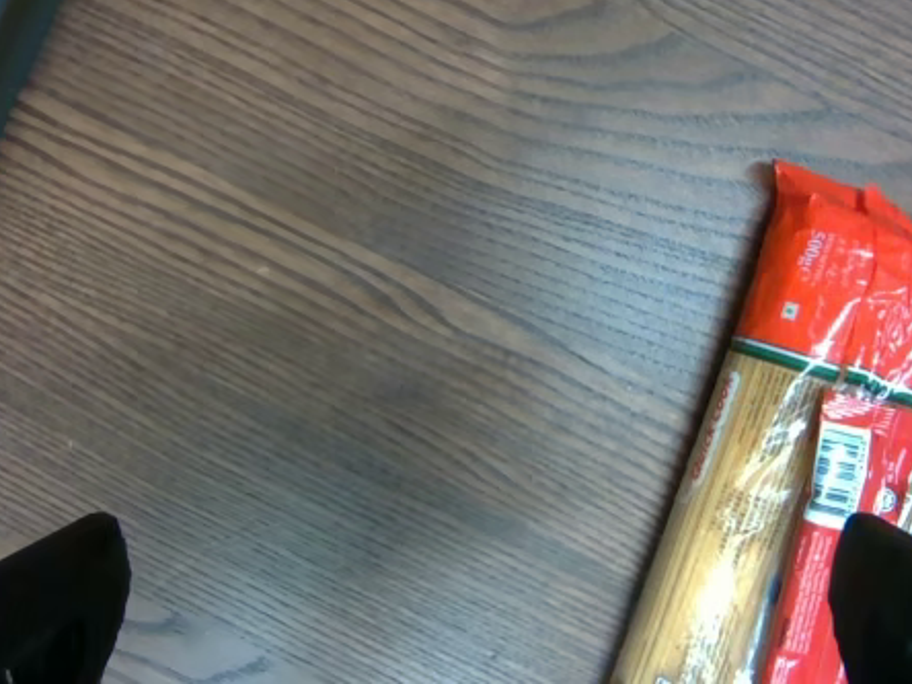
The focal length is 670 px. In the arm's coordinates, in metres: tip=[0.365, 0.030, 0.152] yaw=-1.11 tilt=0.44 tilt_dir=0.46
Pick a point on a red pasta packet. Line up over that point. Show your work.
Red pasta packet: at (910, 296)
Going straight down, the gripper lands at: (468, 396)
Error right in the picture ≈ 0.144 m
Error up in the picture ≈ 0.038 m
Picture right, in the arm's axes = (cos(yaw), sin(yaw)) = (cos(-1.11), sin(-1.11)) = (0.445, -0.896)
Picture up, in the arm's axes = (-sin(yaw), cos(yaw)) = (0.896, 0.445)
Move = error right · picture right + error up · picture up = 0.144 · (0.445, -0.896) + 0.038 · (0.896, 0.445) = (0.098, -0.112) m
New position = tip + move = (0.365, 0.030) + (0.098, -0.112) = (0.463, -0.082) m
Length of the move = √(0.098² + (-0.112)²) = 0.149 m
Lined up to begin with (within 0.02 m)? 0.149 ≥ 0.02, so no
